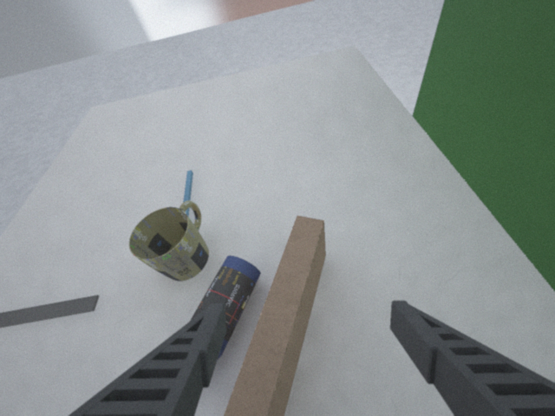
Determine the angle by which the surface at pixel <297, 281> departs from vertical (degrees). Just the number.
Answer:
90
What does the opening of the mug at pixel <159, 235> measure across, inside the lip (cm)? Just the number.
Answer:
7.4
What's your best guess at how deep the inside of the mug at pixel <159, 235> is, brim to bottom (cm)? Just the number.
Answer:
7.0
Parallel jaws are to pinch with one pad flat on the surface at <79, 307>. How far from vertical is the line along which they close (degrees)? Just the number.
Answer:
1
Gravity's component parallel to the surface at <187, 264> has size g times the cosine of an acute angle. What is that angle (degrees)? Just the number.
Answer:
4
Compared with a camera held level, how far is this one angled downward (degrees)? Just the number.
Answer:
51
